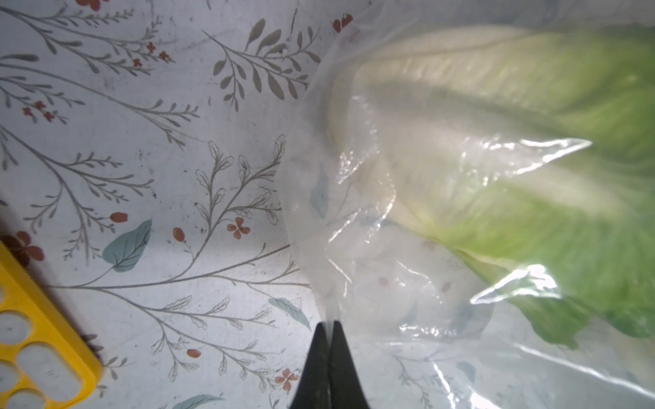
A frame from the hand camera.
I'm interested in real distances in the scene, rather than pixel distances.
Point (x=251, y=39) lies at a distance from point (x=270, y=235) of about 0.103 m.
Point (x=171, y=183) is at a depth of 0.128 m.
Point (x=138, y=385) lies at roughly 0.141 m from the camera.
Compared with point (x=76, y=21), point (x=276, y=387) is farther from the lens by 0.045 m.
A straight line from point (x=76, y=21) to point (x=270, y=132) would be 0.102 m long.
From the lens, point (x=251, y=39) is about 0.125 m away.
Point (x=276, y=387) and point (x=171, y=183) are 0.141 m apart.
